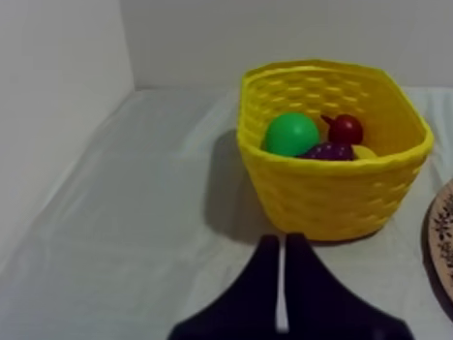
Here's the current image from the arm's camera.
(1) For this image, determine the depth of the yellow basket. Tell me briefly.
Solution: From the viewpoint of this photo, the yellow basket is 33.3 cm away.
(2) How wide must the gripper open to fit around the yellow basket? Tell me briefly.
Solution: The real width of the yellow basket is roughly 17.1 cm.
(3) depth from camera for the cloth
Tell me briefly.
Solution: The estimated depth of the cloth from the camera is 37.8 cm.
